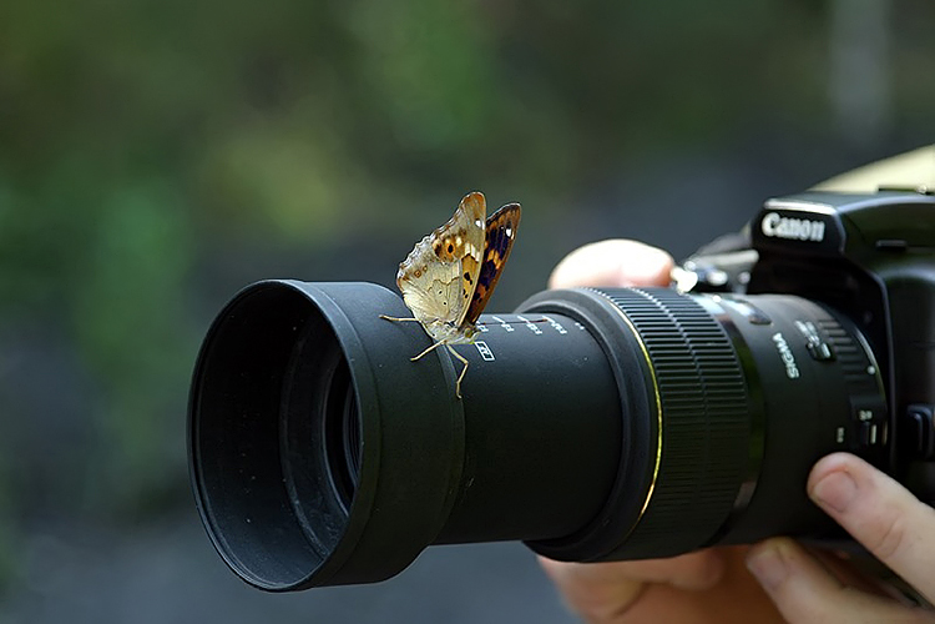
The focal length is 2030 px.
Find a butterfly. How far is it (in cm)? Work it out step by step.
Pixel: (458, 273)
Edge pixels: (413, 361), (485, 199)
Size in the image = √((485 − 413)² + (361 − 199)²) = 177 px
Real size ≈ 4.5 cm
Depth = focal length × real size / size in the image = 2030 × 4.5 / 177 = 51.6 cm
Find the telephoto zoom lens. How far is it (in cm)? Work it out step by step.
Pixel: (517, 426)
Edge pixels: (193, 446), (882, 406)
Size in the image = √((882 − 193)² + (446 − 406)²) = 690 px
Real size ≈ 19.1 cm
Depth = focal length × real size / size in the image = 2030 × 19.1 / 690 = 56.2 cm
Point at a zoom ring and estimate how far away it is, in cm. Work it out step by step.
Pixel: (690, 421)
Edge pixels: (682, 296), (695, 546)
Size in the image = √((695 − 682)² + (546 − 296)²) = 250 px
Real size ≈ 7.3 cm
Depth = focal length × real size / size in the image = 2030 × 7.3 / 250 = 59.3 cm
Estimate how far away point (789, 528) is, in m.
0.629
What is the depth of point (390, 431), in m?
0.500
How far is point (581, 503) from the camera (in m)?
0.578
